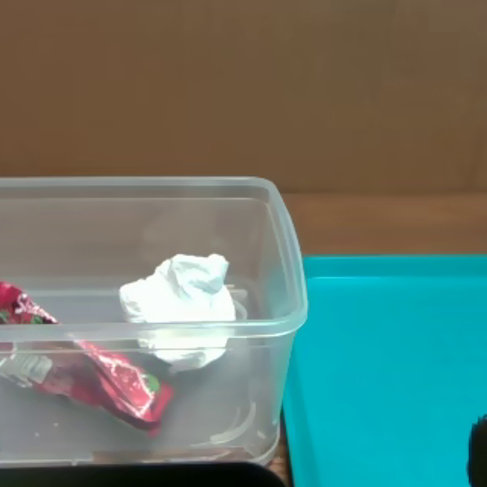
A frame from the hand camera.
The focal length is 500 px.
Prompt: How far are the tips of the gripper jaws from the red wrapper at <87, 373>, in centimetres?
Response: 16.9 centimeters

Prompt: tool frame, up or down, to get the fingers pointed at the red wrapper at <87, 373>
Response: down

